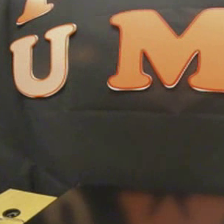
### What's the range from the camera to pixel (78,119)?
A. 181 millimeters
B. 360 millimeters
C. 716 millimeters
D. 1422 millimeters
C.

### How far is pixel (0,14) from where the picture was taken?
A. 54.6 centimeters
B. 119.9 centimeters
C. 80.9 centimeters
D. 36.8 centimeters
C.

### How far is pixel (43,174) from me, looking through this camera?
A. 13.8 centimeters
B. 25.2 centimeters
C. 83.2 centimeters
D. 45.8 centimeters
C.

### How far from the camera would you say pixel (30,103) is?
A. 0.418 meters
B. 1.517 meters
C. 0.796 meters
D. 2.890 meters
C.

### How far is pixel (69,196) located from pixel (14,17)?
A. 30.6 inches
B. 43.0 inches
A.

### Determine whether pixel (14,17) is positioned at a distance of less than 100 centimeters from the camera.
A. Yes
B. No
A.

